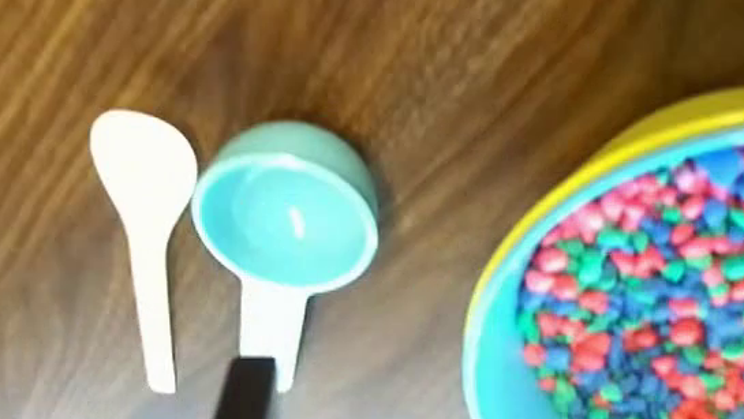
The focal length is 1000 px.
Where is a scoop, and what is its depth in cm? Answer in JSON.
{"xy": [285, 208], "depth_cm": 34.5}
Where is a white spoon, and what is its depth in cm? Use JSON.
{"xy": [146, 160], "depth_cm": 35.0}
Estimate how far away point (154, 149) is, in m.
0.346
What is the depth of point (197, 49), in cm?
32.9
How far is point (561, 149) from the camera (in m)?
0.333
